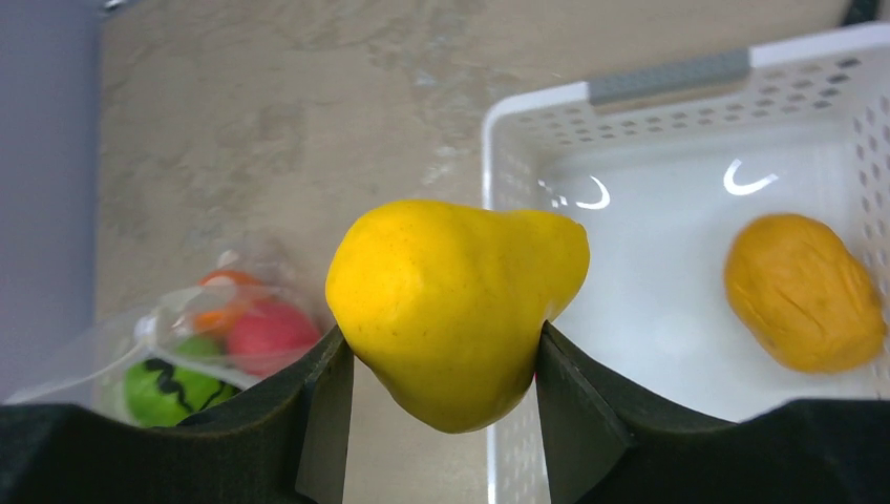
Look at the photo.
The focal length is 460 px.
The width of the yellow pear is 63 millimeters.
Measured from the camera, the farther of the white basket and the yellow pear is the white basket.
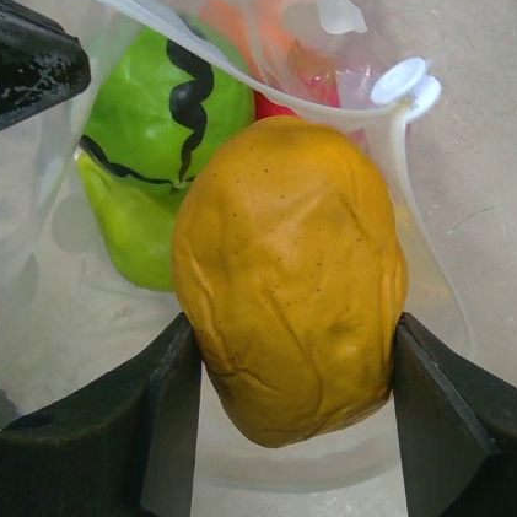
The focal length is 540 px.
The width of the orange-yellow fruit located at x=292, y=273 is 56 millimeters.
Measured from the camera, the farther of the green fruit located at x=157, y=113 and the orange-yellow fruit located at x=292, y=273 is the green fruit.
